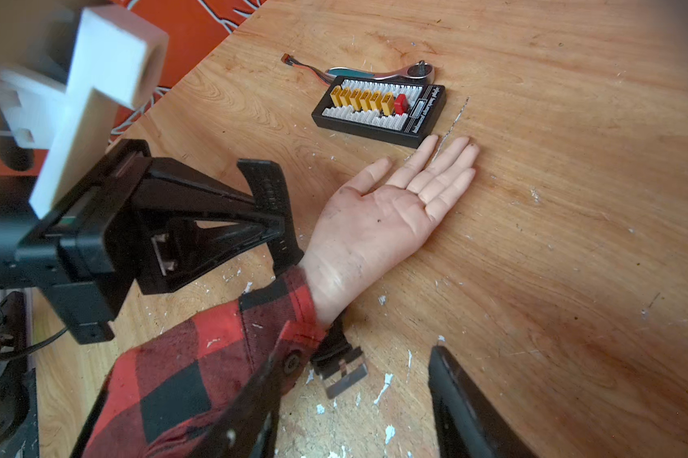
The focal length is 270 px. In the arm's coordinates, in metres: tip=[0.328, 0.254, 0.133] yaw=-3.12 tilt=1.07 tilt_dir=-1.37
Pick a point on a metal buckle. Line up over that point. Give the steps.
Metal buckle: at (341, 368)
Where the gripper would land: (410, 382)
Offset right in the image ≈ -0.052 m
Offset up in the image ≈ 0.008 m
Image right, in the arm's axes = (cos(yaw), sin(yaw)) = (cos(-3.12), sin(-3.12)) = (-1.000, -0.022)
Image up, in the arm's axes = (-sin(yaw), cos(yaw)) = (0.022, -1.000)
Move = offset right × image right + offset up × image up = -0.052 × (-1.000, -0.022) + 0.008 × (0.022, -1.000) = (0.052, -0.007) m
Target = tip + move = (0.328, 0.254) + (0.052, -0.007) = (0.380, 0.247) m
Length of the move = √(0.052² + (-0.007)²) = 0.052 m
Lined up already (within 0.02 m)? 0.052 ≥ 0.02, so no
